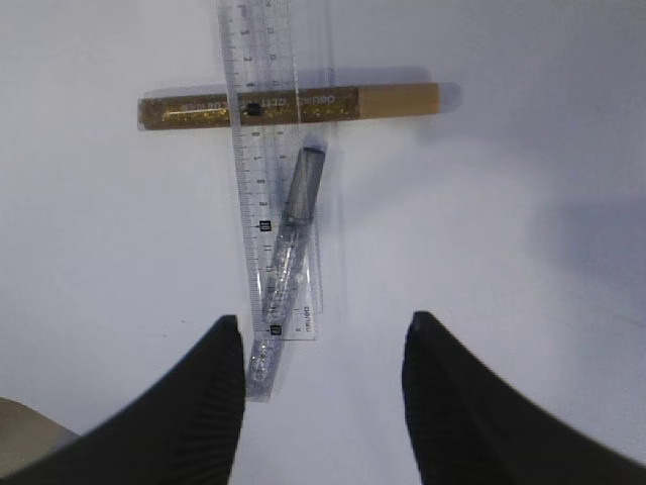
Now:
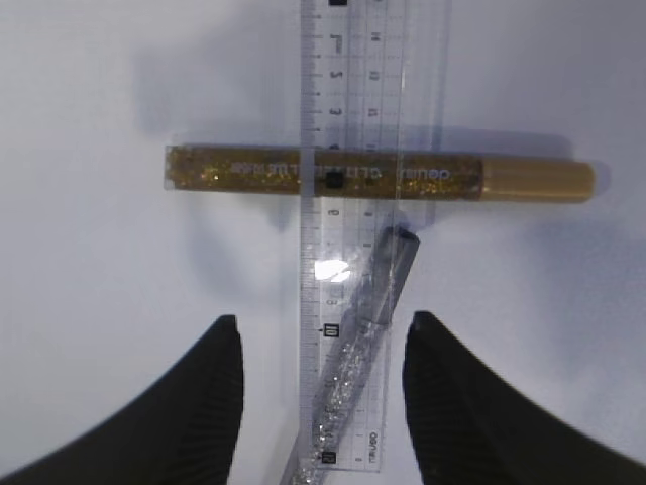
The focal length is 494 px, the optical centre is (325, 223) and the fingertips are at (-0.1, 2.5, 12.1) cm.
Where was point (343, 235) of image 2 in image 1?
[265, 150]
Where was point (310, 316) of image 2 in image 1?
[248, 216]
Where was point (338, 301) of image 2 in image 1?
[267, 202]
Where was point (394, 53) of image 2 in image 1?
[282, 13]
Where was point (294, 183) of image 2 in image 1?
[226, 115]
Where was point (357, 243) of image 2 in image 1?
[275, 156]
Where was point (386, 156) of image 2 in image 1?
[287, 88]
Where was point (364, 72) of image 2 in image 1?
[264, 28]
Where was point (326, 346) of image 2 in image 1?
[263, 238]
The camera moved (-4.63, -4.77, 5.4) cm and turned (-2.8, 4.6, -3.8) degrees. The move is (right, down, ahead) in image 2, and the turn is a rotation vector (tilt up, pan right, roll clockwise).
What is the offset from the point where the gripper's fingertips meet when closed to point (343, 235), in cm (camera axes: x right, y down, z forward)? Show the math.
Same point in image 1: (265, 150)
Lens distortion: small
Without the rotation = (265, 150) rotated by (2.8, -4.6, 3.8) degrees = (230, 119)
Disparity in y = 119 - 235 = -116 px
Pixels from centre = 119 - 223 = -104 px
Depth = (focal length * move down - pixels from centre * move ahead) / disparity = (494 * (-4.77) - (-104) * 5.4) / (-116) = (-2356.38 - (-561.6)) / (-116) = -1794.78 / (-116) = 15.5 cm
Right of the camera = (x - centre x) * depth / focal length = (343 - 325) * 15.5 / 494 = 0.6 cm
Down from the camera = (y - centre y) * depth / focal length = (235 - 223) * 15.5 / 494 = 0.4 cm
From the fingertips = (right, down, depth) - fingertips = (0.6, 0.4, 15.5) - (-0.1, 2.5, 12.1) = (0.7, -2.1, 3.4) cm
Would closing now pinch that exact spot? no
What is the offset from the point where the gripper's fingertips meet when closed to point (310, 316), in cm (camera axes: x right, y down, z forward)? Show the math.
Same point in image 1: (248, 216)
Lens distortion: small
Without the rotation = (248, 216) rotated by (2.8, -4.6, 3.8) degrees = (208, 185)
Disparity in y = 185 - 316 = -131 px
Pixels from centre = 185 - 223 = -38 px
Depth = (focal length * move down - pixels from centre * move ahead) / disparity = (494 * (-4.77) - (-38) * 5.4) / (-131) = (-2356.38 - (-205.2)) / (-131) = -2151.18 / (-131) = 16.4 cm
Right of the camera = (x - centre x) * depth / focal length = (310 - 325) * 16.4 / 494 = -0.5 cm
Down from the camera = (y - centre y) * depth / focal length = (316 - 223) * 16.4 / 494 = 3.1 cm
From the fingertips = (right, down, depth) - fingertips = (-0.5, 3.1, 16.4) - (-0.1, 2.5, 12.1) = (-0.4, 0.6, 4.3) cm
Would closing now pinch that exact spot? no
